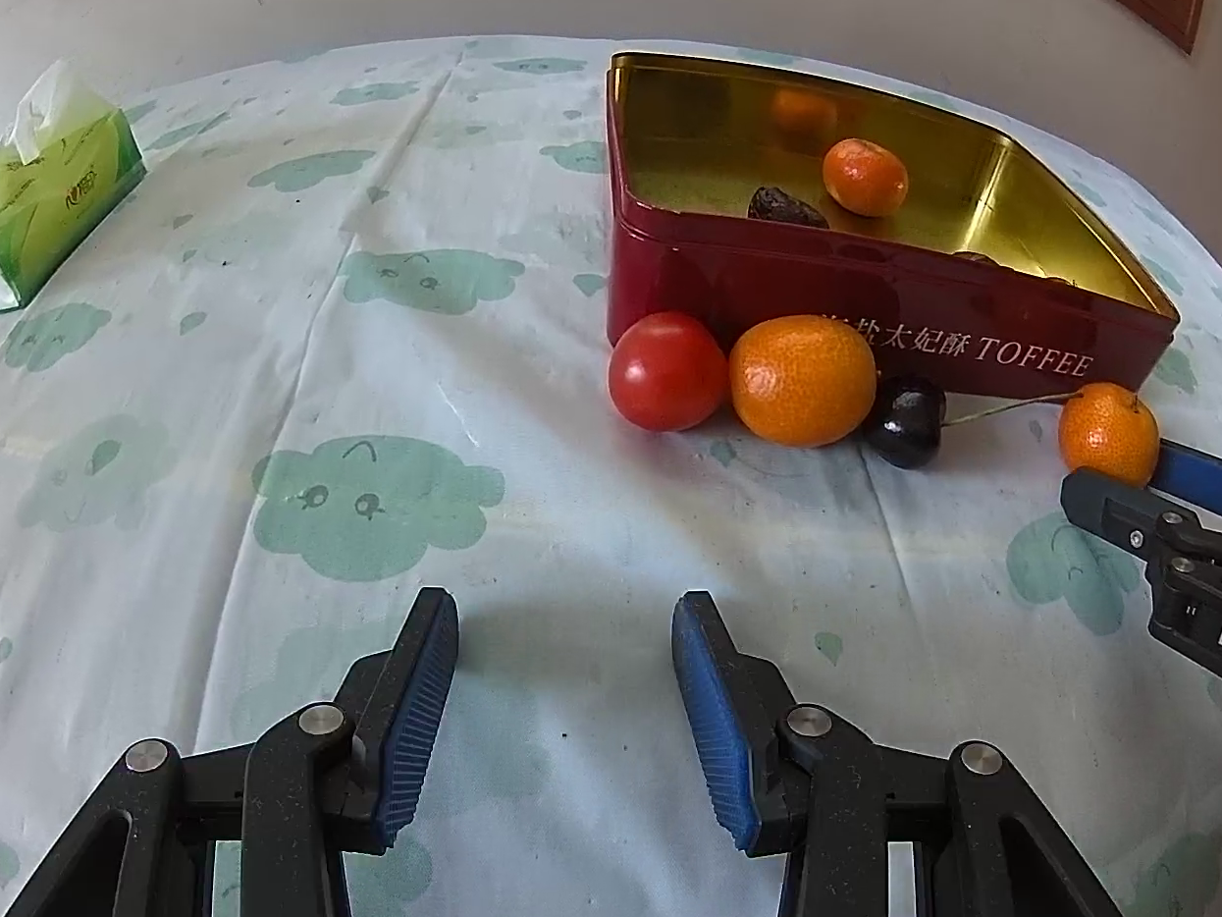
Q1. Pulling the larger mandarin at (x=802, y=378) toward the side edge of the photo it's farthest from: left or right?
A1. Left.

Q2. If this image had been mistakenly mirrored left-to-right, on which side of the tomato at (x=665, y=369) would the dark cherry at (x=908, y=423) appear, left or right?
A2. Left.

